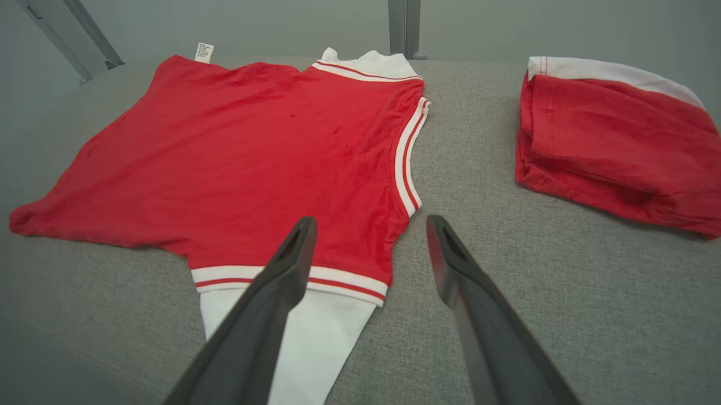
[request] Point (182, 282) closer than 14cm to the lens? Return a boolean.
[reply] false
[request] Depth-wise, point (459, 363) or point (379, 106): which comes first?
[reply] point (459, 363)
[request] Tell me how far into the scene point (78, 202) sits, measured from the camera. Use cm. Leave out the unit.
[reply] 28.4
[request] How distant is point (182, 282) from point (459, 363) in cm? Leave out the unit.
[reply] 21.7
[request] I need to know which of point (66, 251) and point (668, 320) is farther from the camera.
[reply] point (66, 251)
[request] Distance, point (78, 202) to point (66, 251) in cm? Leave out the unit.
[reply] 5.5
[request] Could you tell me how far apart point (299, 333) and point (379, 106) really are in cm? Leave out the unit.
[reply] 24.2
